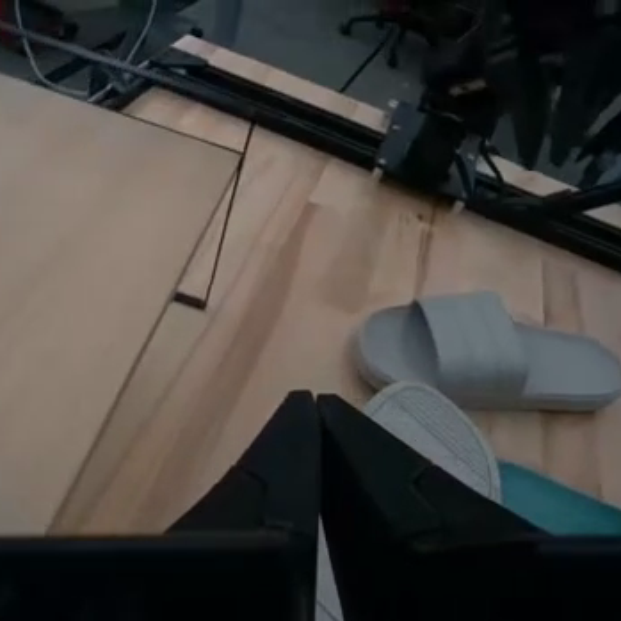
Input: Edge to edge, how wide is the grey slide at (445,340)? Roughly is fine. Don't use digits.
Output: Ten centimetres.
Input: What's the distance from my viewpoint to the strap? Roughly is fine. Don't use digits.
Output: Forty-six centimetres.
